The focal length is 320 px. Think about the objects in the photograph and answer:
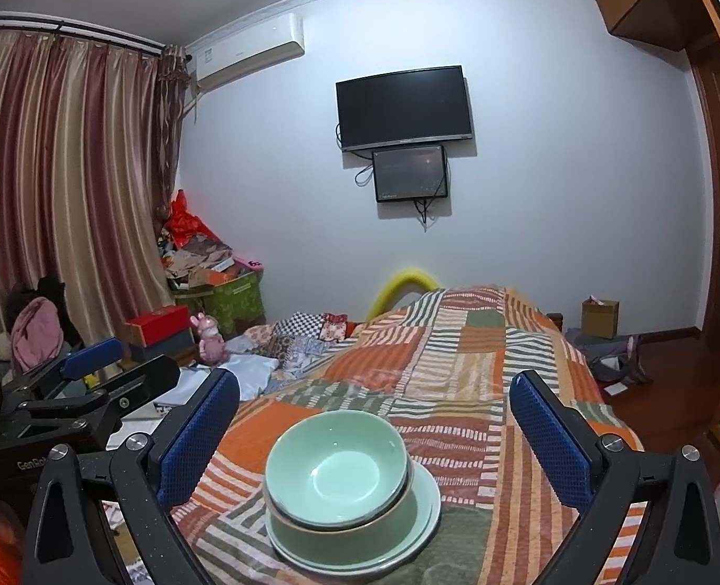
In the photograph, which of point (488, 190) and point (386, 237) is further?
point (386, 237)

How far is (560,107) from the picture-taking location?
134.5 cm

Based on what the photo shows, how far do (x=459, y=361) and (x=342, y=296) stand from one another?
1.38 m

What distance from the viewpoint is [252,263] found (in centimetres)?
211.3

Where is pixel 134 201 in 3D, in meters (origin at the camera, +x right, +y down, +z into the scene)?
(-1.411, -0.553, 1.610)

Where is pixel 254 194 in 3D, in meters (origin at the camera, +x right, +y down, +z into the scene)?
(-0.701, -0.644, 2.009)

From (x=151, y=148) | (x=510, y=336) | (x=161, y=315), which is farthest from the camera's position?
(x=151, y=148)

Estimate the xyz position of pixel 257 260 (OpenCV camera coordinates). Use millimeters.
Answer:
(-701, -217, 2130)

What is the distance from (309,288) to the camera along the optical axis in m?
2.07

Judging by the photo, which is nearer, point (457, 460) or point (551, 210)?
point (457, 460)

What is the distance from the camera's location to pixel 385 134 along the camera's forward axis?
1.62 meters

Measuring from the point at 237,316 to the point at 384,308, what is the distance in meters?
0.88

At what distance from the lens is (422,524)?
0.25 metres

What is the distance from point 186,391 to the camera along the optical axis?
3.001 feet

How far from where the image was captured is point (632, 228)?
1.40 meters

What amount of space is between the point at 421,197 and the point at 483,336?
3.605 ft

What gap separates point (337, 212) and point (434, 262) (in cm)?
63.7

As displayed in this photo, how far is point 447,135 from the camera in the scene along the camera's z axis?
5.026 feet

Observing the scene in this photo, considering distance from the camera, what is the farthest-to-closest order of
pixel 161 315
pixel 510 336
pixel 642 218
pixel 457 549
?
pixel 642 218
pixel 161 315
pixel 510 336
pixel 457 549

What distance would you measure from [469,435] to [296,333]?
1012 mm

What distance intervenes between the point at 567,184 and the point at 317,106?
1542 millimetres

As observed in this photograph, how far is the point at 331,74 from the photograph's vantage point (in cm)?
165.7
